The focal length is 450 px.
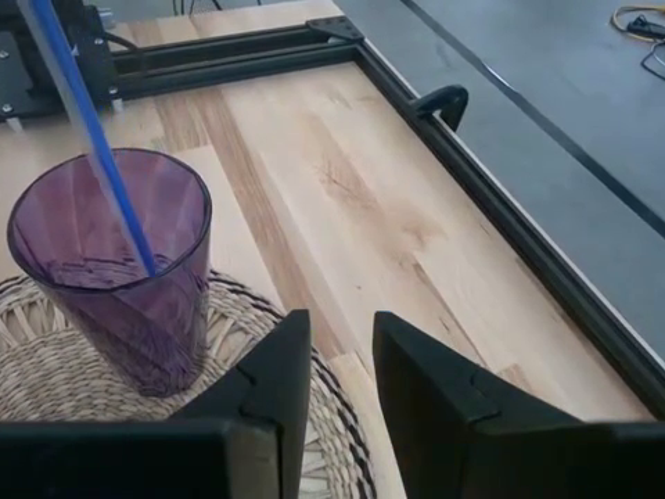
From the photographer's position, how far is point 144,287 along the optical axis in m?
0.181

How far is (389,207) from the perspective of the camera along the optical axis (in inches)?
17.38

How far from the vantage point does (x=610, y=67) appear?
2455 mm

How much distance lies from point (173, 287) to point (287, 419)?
0.483 feet

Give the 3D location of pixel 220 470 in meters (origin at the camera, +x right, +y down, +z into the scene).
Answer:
(-0.009, 0.018, 0.035)

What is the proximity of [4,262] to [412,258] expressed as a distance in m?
0.347

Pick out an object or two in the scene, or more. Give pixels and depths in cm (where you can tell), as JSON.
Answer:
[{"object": "hook", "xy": [438, 104], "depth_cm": 51.4}, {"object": "purple tumbler", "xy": [119, 262], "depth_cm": 25.8}, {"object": "thin purple straw", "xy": [92, 125]}]

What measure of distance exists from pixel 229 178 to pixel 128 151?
8.77 inches

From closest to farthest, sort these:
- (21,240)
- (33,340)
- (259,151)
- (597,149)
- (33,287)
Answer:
1. (21,240)
2. (33,340)
3. (33,287)
4. (259,151)
5. (597,149)

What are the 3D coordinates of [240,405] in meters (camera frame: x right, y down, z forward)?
(-0.013, 0.022, 0.061)

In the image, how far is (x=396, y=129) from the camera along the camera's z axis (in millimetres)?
517

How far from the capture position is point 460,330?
36.7 centimetres

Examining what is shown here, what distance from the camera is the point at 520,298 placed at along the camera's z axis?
39.3 centimetres

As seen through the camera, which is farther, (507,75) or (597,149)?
(507,75)

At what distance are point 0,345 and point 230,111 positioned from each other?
0.326 metres

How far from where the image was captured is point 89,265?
24.2cm

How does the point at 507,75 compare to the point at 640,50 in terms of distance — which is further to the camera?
the point at 640,50

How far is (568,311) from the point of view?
388 millimetres
